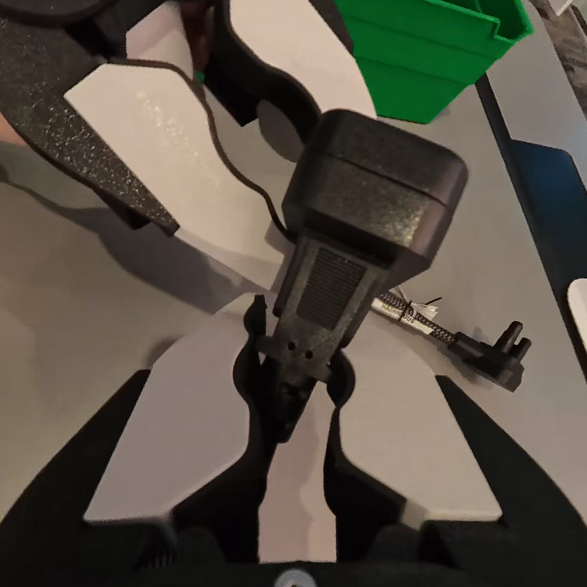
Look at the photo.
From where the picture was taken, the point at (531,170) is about 42 centimetres away.
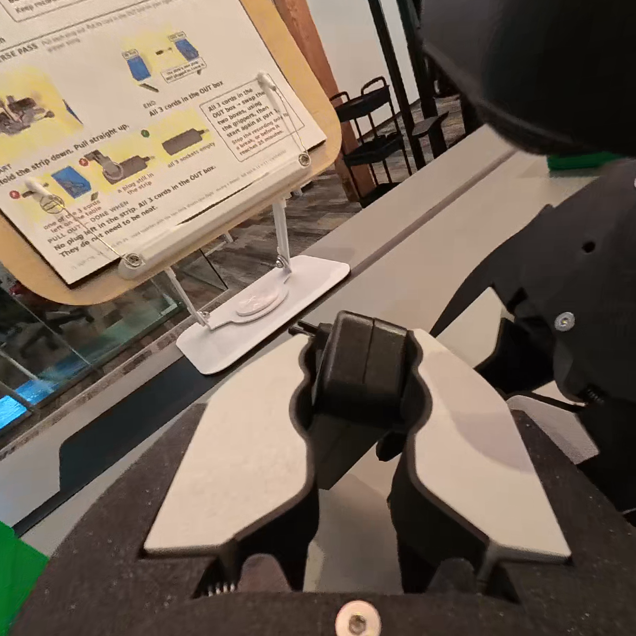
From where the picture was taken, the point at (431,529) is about 6 centimetres away.
